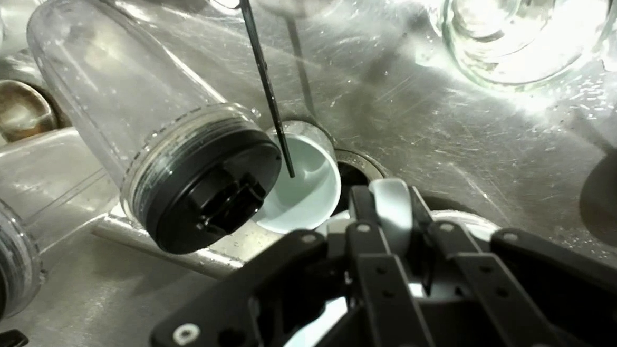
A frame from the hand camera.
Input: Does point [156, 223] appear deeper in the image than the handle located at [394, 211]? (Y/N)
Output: Y
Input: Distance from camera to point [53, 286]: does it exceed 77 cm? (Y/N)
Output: N
